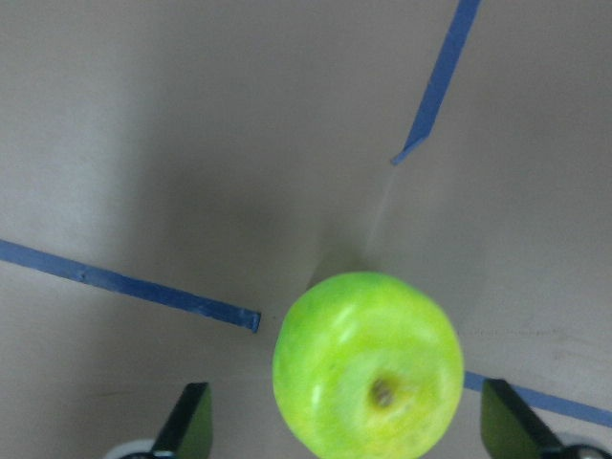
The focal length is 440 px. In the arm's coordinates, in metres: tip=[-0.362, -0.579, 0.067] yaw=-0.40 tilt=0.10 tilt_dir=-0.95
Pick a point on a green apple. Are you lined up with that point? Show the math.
Green apple: pixel (368, 359)
Going straight down, the gripper lands at: (337, 373)
Gap right in the picture ≈ 0.012 m
Gap up in the picture ≈ 0.004 m
Picture right, in the arm's axes = (cos(yaw), sin(yaw)) = (cos(-0.40), sin(-0.40)) = (0.921, -0.389)
Picture up, in the arm's axes = (-sin(yaw), cos(yaw)) = (0.389, 0.921)
Move = gap right · picture right + gap up · picture up = 0.012 · (0.921, -0.389) + 0.004 · (0.389, 0.921) = (0.013, -0.001) m
Target = tip + move = (-0.362, -0.579) + (0.013, -0.001) = (-0.349, -0.580) m
Length of the move = √(0.013² + (-0.001)²) = 0.013 m
Lined up (within 0.02 m)? 0.013 < 0.02, so yes
